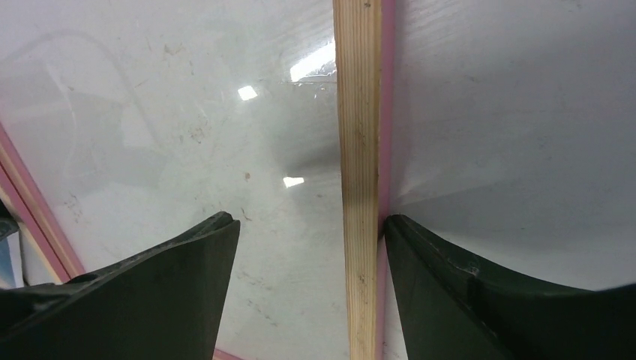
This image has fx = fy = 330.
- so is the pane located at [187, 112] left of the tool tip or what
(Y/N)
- Y.
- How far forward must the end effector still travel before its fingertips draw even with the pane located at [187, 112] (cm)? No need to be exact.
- That'd be 6cm.
